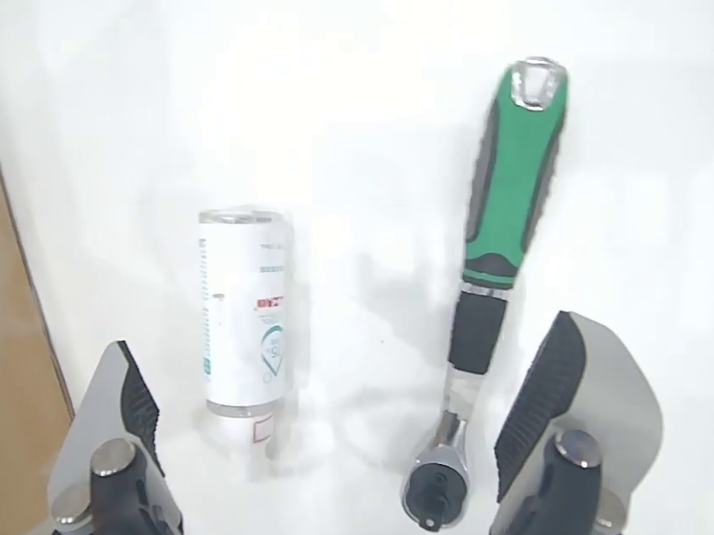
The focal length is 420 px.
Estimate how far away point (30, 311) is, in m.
0.26
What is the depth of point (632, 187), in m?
0.16
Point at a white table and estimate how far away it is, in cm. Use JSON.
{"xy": [373, 62], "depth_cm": 18.1}
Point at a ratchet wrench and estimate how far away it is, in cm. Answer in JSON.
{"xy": [495, 274], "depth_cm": 16.3}
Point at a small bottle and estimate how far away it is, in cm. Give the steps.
Position in the image: (246, 311)
Edges: (204, 326), (290, 326)
Span in the image = 290 - 204 = 86 px
True span ≈ 3.8 cm
Distance = focal length · true span / span in the image = 420 · 3.8 / 86 = 18.6 cm
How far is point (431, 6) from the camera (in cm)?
17.0
